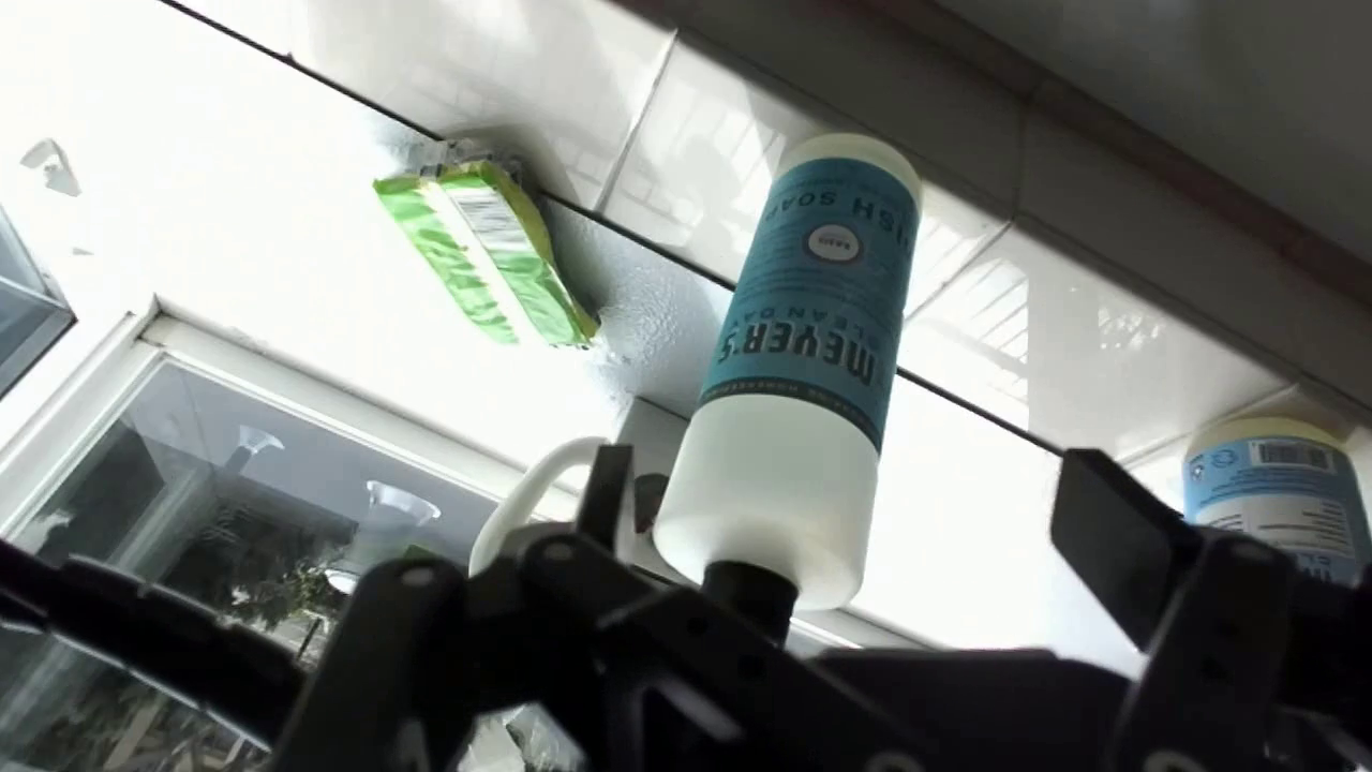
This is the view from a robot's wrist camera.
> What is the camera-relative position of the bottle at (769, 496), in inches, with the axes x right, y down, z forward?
(0.8, 1.1, 7.9)
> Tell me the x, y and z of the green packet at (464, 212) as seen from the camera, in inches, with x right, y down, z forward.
(-4.2, -3.3, 14.6)
